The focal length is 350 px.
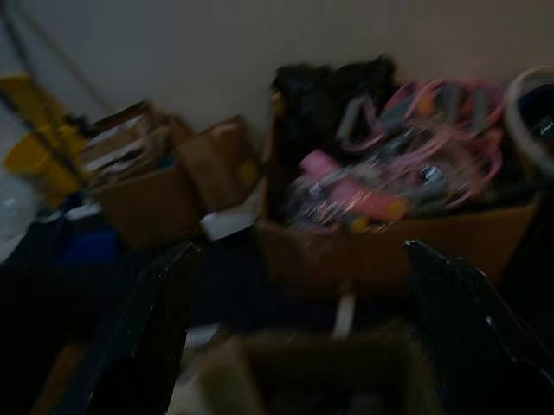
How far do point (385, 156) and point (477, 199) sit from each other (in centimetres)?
18.2

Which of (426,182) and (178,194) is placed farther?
(178,194)

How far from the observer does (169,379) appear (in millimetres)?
79

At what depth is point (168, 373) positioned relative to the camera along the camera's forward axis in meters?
0.078

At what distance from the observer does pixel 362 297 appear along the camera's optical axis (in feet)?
2.876

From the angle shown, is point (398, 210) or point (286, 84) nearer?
point (398, 210)

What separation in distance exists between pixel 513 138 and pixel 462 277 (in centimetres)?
71.6

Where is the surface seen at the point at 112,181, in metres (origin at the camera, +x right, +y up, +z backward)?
(-0.453, 0.072, -0.957)

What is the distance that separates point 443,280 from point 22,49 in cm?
129.2

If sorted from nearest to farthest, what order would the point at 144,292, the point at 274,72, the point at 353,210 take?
1. the point at 144,292
2. the point at 353,210
3. the point at 274,72

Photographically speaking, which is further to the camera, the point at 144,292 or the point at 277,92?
the point at 277,92

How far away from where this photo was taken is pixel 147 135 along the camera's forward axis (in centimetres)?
95.2

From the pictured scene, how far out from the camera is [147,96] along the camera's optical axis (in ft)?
3.446

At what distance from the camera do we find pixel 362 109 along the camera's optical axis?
2.437 ft

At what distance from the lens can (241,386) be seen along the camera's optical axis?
334 mm

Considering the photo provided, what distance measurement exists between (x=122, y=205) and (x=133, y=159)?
0.485ft

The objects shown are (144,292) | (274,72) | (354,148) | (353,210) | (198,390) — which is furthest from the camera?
(274,72)

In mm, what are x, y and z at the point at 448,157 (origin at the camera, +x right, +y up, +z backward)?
(306, 90, -636)

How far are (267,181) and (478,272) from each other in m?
0.667

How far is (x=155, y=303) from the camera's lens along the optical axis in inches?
2.96

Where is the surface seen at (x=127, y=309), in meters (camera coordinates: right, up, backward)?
(-0.032, -0.021, -0.074)

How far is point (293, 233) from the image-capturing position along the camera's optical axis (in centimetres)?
62.2

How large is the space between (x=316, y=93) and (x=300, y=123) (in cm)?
7.1
